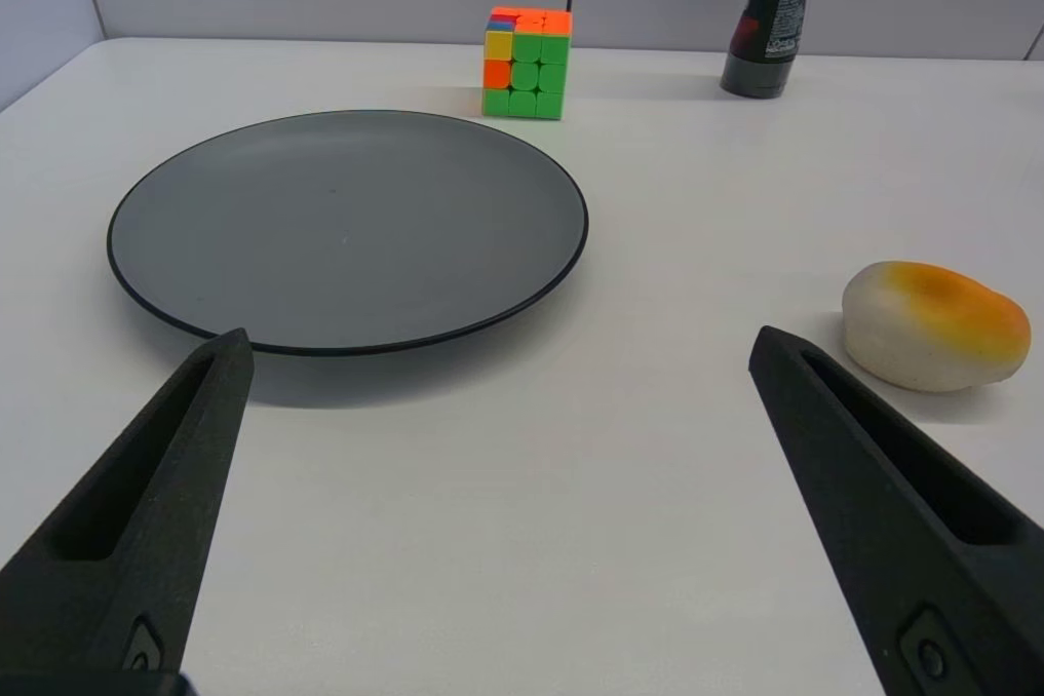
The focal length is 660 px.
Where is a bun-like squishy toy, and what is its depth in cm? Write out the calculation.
Position in the image: (935, 324)
Edges: (913, 390), (953, 271)
Size in the image = √((953 - 913)² + (390 - 271)²) = 126 px
True size ≈ 5.0 cm
Distance = focal length × true size / size in the image = 660 × 5.0 / 126 = 26.2 cm
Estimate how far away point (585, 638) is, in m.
0.185
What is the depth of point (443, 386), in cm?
25.9
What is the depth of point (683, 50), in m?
0.580
